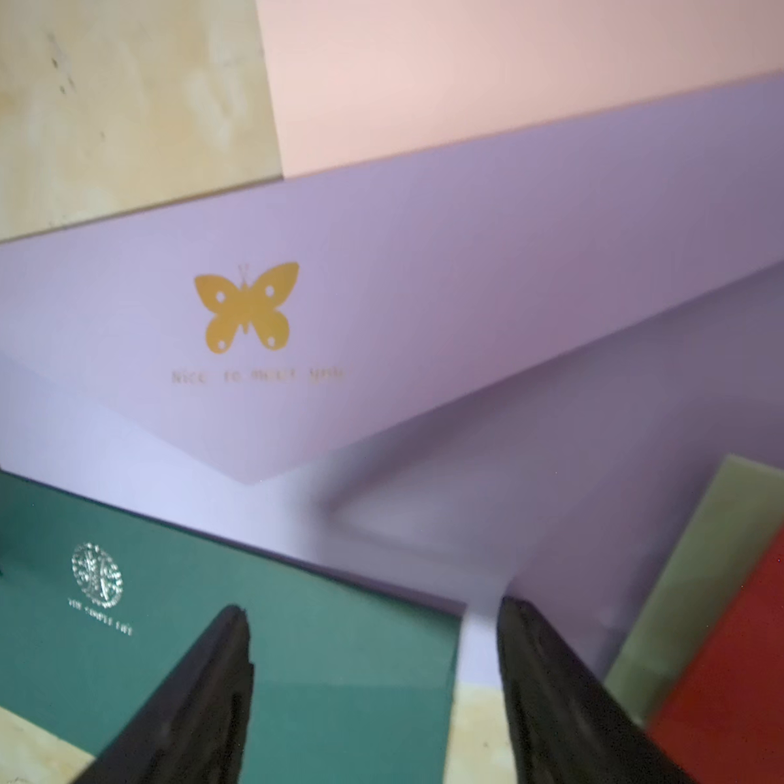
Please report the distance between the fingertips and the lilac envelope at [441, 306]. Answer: It measures 6.5 cm.
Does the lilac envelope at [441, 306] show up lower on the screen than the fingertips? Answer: No.
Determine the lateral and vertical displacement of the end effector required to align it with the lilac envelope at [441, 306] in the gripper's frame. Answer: The gripper should go 1.2 cm right and 6.0 cm up.
